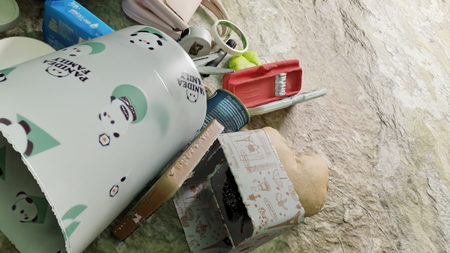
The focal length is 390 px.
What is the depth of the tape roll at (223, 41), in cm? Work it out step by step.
Opposite edges: (216, 21), (242, 54)
Actual size ≈ 8.7 cm
Size in the image = √((242 - 216)² + (54 - 21)²) = 42 px
Distance = focal length × actual size / size in the image = 390 × 8.7 / 42 = 80.8 cm
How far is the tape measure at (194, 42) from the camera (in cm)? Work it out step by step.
Opposite edges: (177, 41), (211, 41)
Actual size ≈ 6.7 cm
Size in the image = 211 - 177 = 34 px
Distance = focal length × actual size / size in the image = 390 × 6.7 / 34 = 76.9 cm
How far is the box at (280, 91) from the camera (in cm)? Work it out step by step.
Opposite edges: (222, 80), (326, 92)
Actual size ≈ 20.0 cm
Size in the image = √((326 - 222)² + (92 - 80)²) = 105 px
Distance = focal length × actual size / size in the image = 390 × 20.0 / 105 = 74.3 cm
